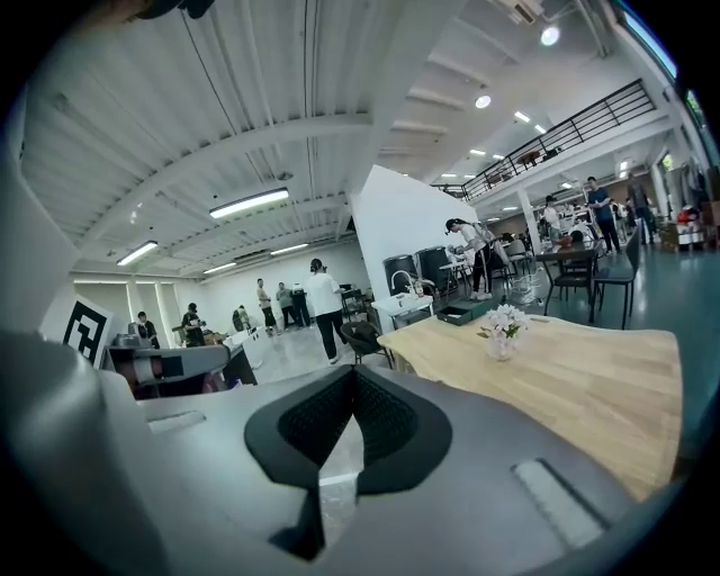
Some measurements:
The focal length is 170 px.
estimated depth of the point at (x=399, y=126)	16 ft
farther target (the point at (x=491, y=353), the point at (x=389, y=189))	the point at (x=389, y=189)
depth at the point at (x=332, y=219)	15 ft
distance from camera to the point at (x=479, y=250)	7 ft
